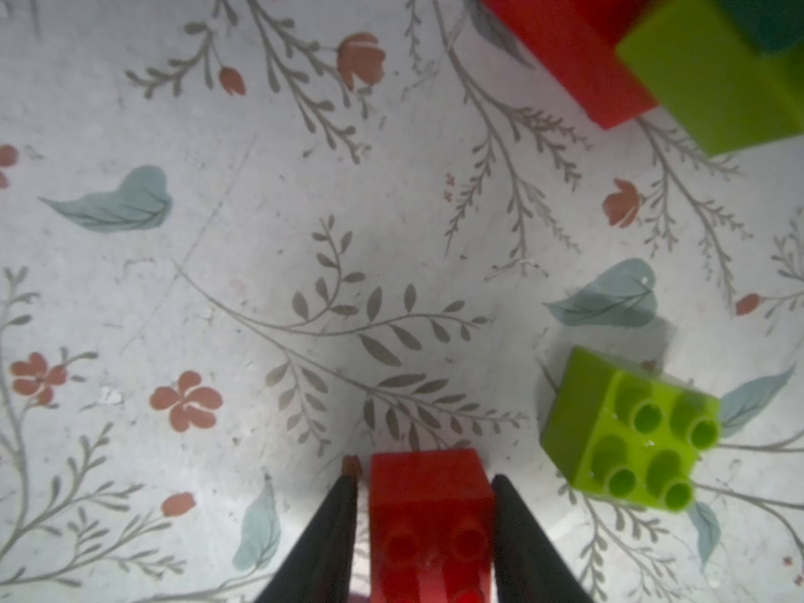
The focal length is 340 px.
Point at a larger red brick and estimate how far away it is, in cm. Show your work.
Pixel: (431, 495)
Edge pixels: (370, 526), (493, 526)
Span in the image = 493 − 370 = 123 px
True span ≈ 3.1 cm
Distance = focal length × true span ÷ span in the image = 340 × 3.1 ÷ 123 = 8.6 cm
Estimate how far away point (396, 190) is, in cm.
8.8
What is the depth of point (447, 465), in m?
0.095
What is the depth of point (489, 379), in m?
0.100
